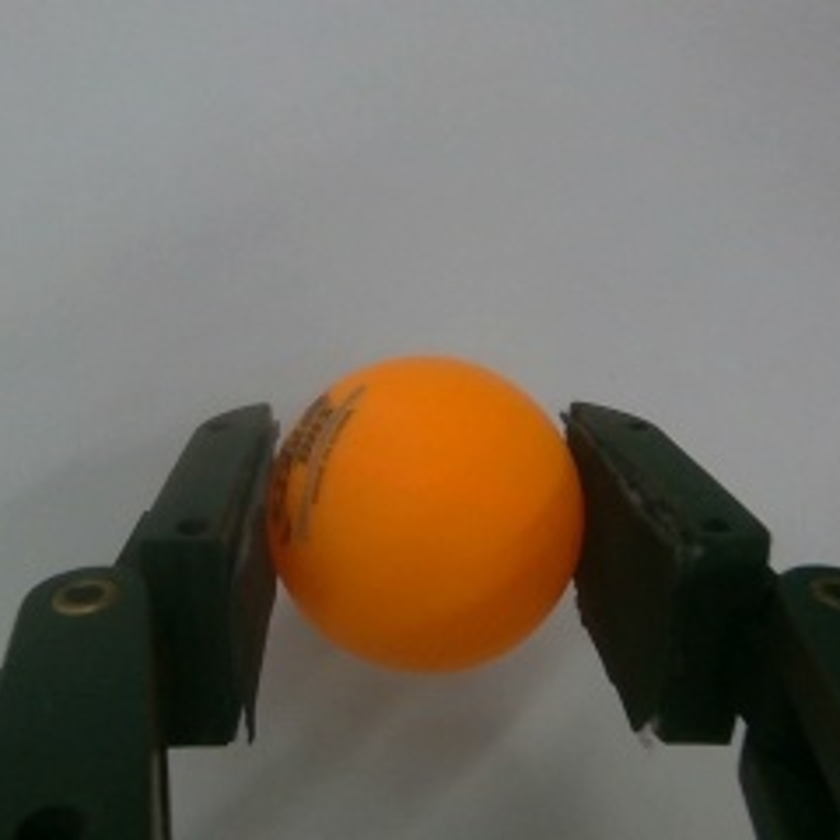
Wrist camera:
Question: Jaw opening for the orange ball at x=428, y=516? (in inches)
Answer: Approx. 1.3 inches.

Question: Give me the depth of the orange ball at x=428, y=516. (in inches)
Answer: Approx. 2.8 inches.

